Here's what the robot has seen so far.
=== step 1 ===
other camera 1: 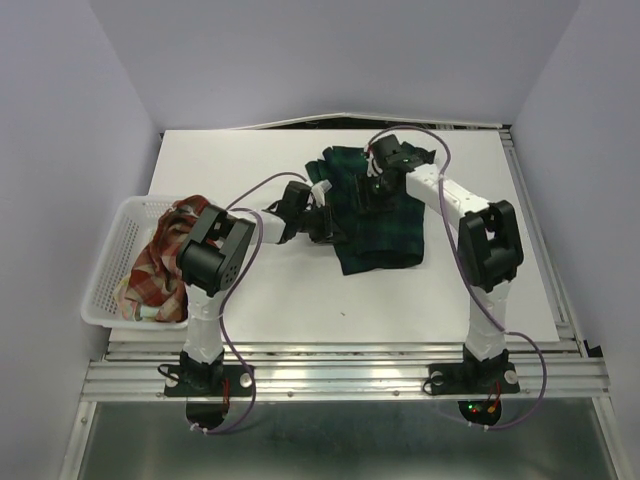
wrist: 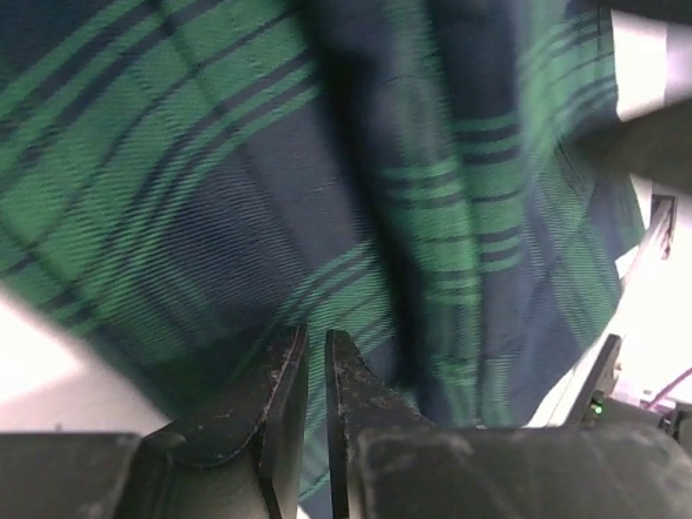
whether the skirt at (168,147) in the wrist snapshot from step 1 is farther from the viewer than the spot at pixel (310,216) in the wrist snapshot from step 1 no
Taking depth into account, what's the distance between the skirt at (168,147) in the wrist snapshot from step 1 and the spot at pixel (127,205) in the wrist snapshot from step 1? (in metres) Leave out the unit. 0.014
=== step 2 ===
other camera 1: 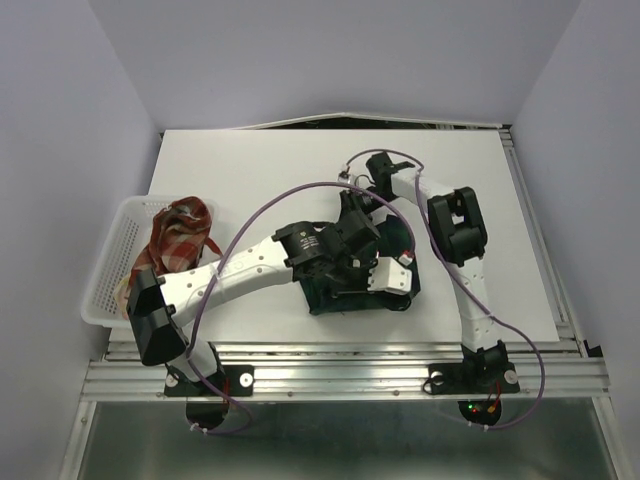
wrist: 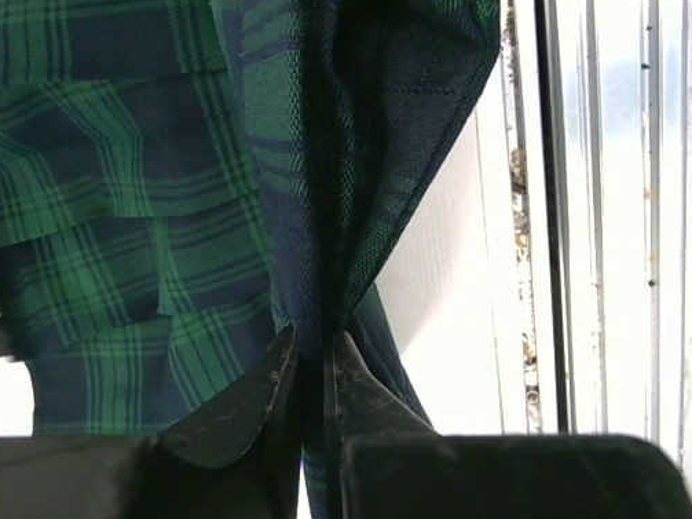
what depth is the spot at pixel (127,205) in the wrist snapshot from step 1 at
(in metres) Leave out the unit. 0.103
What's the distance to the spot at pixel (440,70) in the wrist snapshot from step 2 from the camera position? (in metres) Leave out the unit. 0.164
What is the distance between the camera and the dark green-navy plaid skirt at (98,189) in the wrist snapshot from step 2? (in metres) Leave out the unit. 0.318
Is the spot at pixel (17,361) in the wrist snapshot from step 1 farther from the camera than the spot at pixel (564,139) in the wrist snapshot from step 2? no
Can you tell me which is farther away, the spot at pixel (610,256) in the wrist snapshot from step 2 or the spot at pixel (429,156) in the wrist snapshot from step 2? spot at pixel (610,256) in the wrist snapshot from step 2
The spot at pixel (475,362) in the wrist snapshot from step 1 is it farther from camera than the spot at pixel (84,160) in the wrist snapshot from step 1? yes
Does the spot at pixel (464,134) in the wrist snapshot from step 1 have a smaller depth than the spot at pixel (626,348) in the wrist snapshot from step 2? yes
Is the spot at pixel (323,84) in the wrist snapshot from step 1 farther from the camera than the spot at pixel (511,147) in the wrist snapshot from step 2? no
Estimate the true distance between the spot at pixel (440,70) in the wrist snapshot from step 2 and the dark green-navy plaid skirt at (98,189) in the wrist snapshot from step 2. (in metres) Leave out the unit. 0.234
